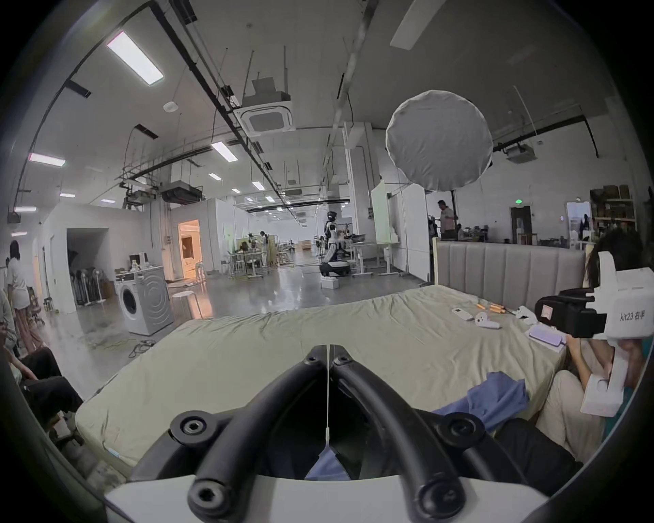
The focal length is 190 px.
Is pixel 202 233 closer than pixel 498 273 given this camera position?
No

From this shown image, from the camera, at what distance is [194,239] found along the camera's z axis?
6495 millimetres

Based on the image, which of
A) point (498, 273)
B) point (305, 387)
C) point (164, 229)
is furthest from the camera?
point (164, 229)

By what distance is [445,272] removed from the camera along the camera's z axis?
4.232 ft

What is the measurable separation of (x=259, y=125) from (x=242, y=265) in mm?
4677

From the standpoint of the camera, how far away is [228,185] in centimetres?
710.9

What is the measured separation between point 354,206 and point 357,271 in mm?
2469

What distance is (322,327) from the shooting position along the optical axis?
97.8cm

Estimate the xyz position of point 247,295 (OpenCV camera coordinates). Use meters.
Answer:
(-1.659, 0.689, 3.782)

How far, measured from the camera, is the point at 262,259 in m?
6.64

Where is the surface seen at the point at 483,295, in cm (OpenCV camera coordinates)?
(95.5, 20.1, 93.0)

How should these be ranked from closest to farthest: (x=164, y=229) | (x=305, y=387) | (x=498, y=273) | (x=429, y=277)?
(x=305, y=387)
(x=498, y=273)
(x=429, y=277)
(x=164, y=229)

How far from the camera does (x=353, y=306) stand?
4.026ft

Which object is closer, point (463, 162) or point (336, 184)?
point (463, 162)

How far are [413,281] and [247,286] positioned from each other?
3.78 meters

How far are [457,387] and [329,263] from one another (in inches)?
164.28

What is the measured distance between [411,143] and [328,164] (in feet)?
23.13

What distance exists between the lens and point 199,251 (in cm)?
654.3

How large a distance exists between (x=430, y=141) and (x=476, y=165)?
15.93 inches

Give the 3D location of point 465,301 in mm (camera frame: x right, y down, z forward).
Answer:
(850, 242, 985)

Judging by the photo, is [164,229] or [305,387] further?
[164,229]

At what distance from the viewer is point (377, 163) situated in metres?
6.00

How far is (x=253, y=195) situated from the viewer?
24.890 ft
